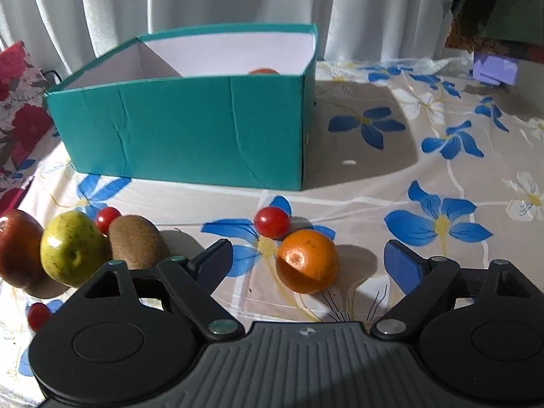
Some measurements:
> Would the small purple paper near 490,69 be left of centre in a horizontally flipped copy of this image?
yes
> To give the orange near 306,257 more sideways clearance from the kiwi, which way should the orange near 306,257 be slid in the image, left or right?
right
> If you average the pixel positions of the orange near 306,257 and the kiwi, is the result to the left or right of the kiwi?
right
